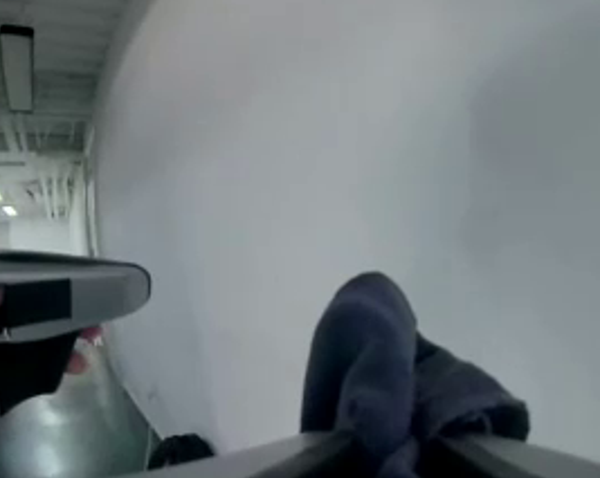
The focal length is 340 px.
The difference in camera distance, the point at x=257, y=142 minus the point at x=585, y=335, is forty centimetres.
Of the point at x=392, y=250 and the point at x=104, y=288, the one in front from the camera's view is the point at x=104, y=288.
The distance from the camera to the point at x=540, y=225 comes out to twenty-four centimetres.
